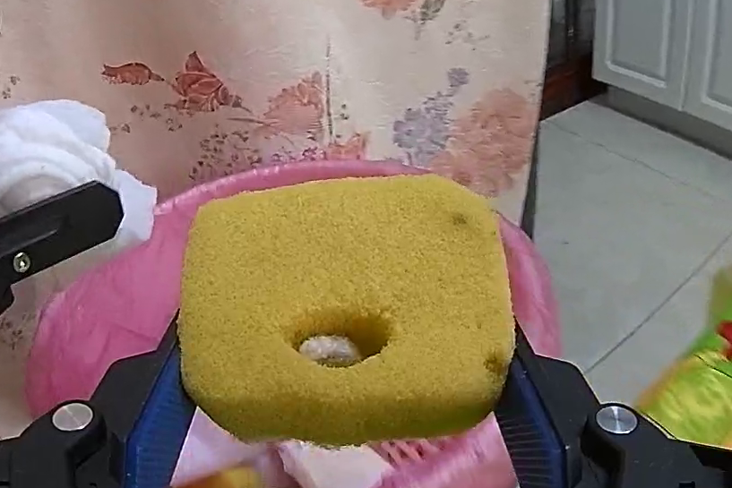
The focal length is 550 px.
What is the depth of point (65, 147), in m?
0.16
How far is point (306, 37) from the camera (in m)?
0.37
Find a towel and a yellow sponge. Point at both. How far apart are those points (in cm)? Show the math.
Towel: at (26, 155), depth ≈ 15.4 cm
Yellow sponge: at (394, 269), depth ≈ 10.6 cm
Difference across the image ≈ 11.2 cm
Depth difference = 15.4 − 10.6 = 4.8 cm
Total distance = √(difference across the image² + depth difference²) = √(11.2² + 4.8²) = 12.2 cm
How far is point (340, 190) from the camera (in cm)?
12.1
